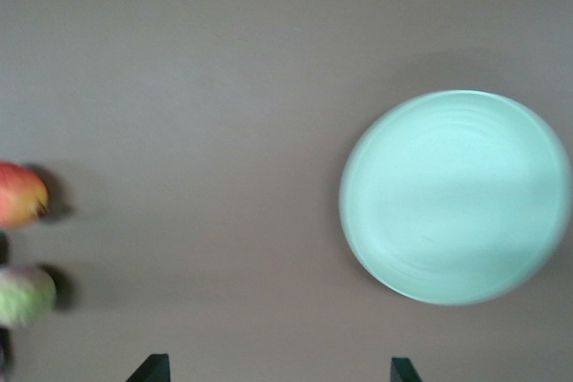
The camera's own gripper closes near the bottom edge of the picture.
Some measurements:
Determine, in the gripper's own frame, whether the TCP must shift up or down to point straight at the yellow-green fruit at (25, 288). down
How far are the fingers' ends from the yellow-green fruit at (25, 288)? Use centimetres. 44.3
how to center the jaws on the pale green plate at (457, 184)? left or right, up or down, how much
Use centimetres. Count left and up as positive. -17.5, +7.7
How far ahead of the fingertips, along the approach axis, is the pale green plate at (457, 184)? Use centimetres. 25.2
